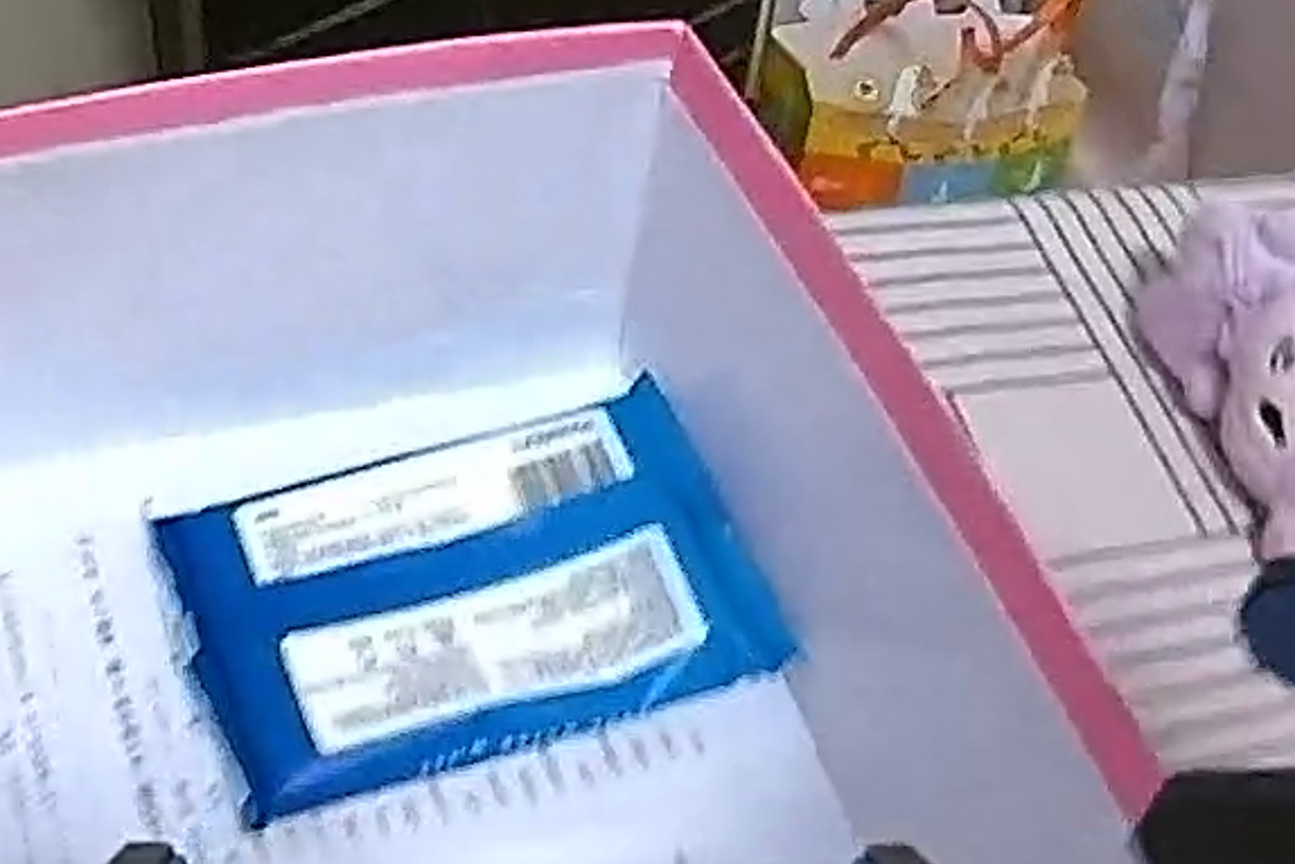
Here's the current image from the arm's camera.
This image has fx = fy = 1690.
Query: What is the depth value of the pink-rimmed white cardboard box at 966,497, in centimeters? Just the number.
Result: 29.0
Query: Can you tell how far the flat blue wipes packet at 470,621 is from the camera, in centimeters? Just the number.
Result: 37.4
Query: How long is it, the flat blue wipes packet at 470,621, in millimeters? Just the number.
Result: 126
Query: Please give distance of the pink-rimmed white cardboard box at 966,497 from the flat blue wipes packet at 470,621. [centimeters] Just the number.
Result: 12.6
